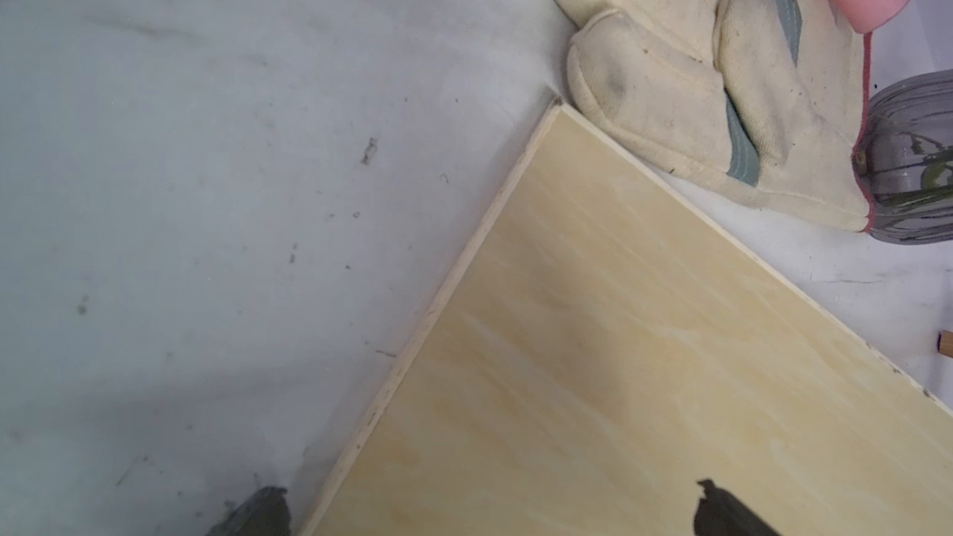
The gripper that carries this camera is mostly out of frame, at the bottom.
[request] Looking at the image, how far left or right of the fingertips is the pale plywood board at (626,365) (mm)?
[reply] Right: 39 millimeters
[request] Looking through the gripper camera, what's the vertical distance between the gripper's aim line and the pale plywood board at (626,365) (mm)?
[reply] Up: 7 millimeters
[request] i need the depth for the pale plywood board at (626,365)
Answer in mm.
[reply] 129 millimeters
